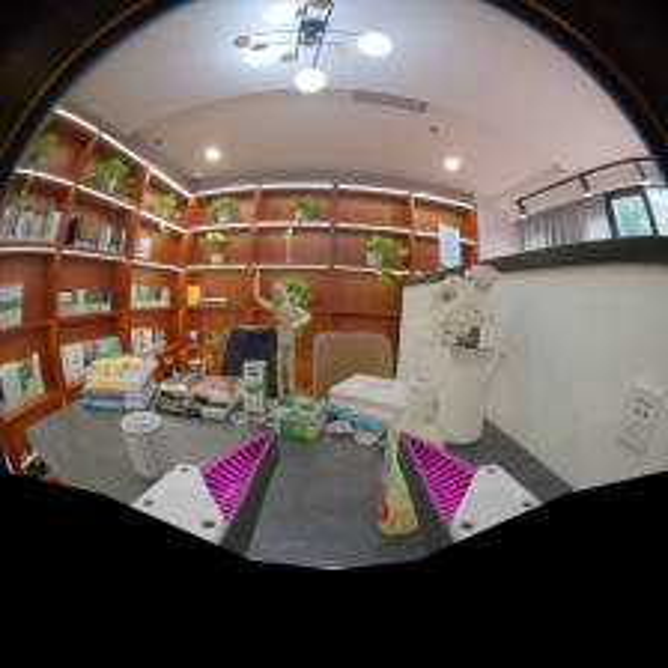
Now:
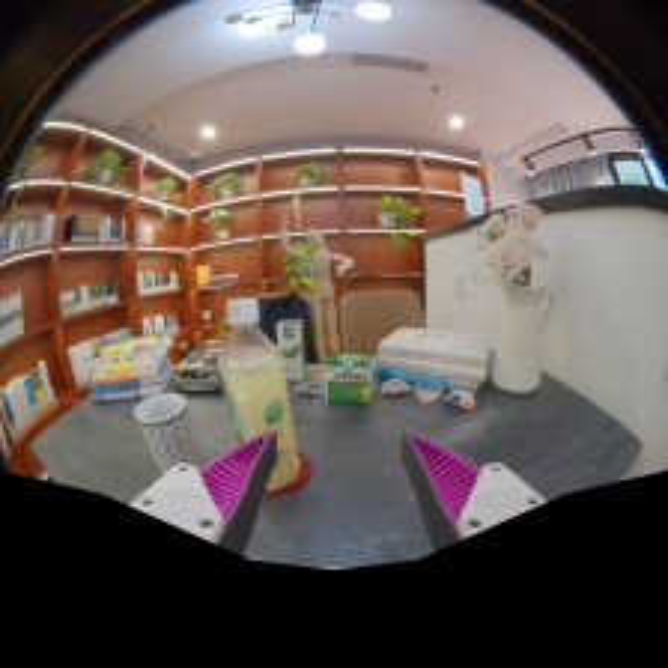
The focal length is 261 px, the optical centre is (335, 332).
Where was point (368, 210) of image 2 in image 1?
[357, 248]
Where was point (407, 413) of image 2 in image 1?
[343, 451]
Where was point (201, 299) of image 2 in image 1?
[189, 319]
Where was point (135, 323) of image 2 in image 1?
[125, 333]
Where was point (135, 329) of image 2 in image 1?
[125, 339]
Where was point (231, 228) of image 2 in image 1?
[224, 252]
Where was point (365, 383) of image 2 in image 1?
[308, 423]
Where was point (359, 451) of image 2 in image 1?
[292, 478]
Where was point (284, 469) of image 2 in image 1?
hidden
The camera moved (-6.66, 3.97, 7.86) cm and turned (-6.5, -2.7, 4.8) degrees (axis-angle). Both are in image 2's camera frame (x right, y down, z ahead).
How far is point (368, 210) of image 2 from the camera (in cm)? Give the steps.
Same point in image 1: (357, 248)
Lens distortion: too large to triangulate
Depth by eye ≈ 234.4 cm
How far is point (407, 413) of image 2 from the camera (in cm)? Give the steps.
Same point in image 1: (343, 451)
Lens distortion: too large to triangulate
Depth by eye ≈ 42.3 cm
